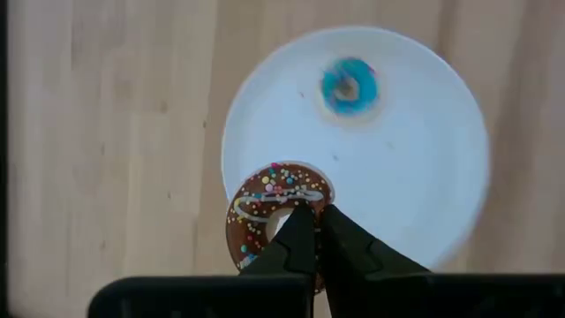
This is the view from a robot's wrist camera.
With image rows numbered from the top starting at zero, is the row number of the mini brown donut at (x=287, y=184) smaller than that of the mini blue donut at (x=350, y=87)?
No.

After turning the picture upside down, would the mini blue donut at (x=350, y=87) end up nearer the top edge than the mini brown donut at (x=287, y=184)?
No.

With fake shallow focus locked on the nearest part of the scene, which of the mini blue donut at (x=350, y=87) or the mini brown donut at (x=287, y=184) would look softer?
The mini blue donut.

